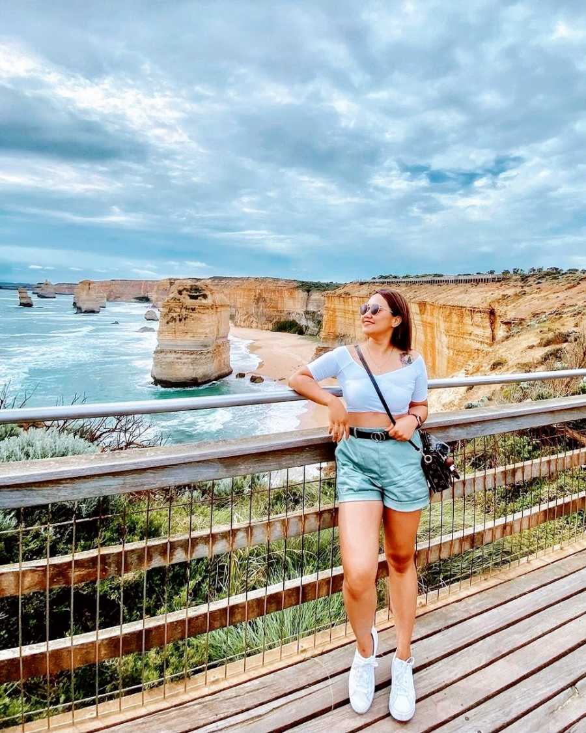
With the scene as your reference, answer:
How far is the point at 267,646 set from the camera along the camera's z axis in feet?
7.13

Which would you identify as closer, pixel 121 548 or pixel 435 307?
pixel 121 548

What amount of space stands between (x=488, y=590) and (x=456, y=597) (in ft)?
0.72

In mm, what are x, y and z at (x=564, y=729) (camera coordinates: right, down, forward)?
(961, 1283, 1663)

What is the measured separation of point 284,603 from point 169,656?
0.77 m

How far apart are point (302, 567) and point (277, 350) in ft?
184

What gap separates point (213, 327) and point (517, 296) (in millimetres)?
21085

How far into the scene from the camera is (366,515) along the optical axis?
1.74m

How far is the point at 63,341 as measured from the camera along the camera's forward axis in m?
60.7

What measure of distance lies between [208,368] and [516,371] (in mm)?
27069

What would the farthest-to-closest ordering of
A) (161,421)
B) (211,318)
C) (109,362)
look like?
(109,362), (211,318), (161,421)

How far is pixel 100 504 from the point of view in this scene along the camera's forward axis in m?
1.62

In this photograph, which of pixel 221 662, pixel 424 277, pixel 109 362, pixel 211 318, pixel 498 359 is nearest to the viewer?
pixel 221 662

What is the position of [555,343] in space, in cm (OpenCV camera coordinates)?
(733, -66, 1315)

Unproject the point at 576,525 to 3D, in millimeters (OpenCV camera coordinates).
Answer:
(1999, 1120, 3314)

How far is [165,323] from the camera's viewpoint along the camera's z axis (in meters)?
34.9

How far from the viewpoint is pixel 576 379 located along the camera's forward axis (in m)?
8.66

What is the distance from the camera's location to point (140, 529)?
126 inches

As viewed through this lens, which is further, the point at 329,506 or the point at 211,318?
the point at 211,318

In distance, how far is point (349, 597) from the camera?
1.71 meters

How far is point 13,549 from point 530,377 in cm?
305

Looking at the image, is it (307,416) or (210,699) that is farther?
(307,416)

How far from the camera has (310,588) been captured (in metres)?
2.10
